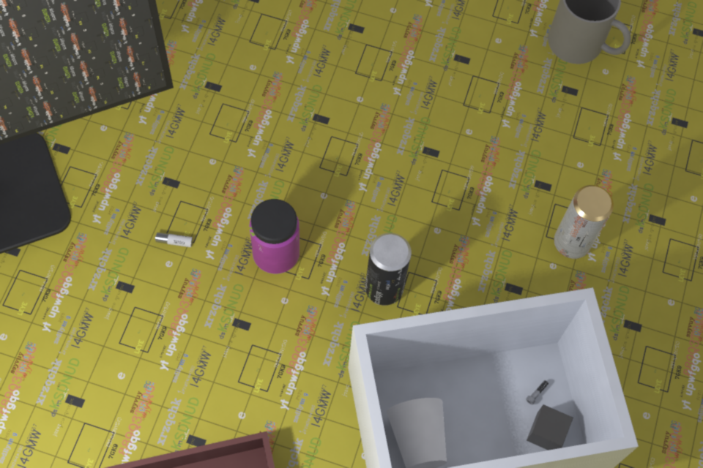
Quick one: depth of the can at x=387, y=268?
About 1.4 m
Camera distance of the jar at x=274, y=236?
About 1.4 m
The block at x=549, y=428 and the can at x=387, y=268: distance?
About 0.3 m
Can you tell if the mug at x=585, y=34 is more than 3 m away from the camera? Write 1 for yes and 0 for no.
0
Quick one: depth of the block at x=549, y=428?
About 1.4 m
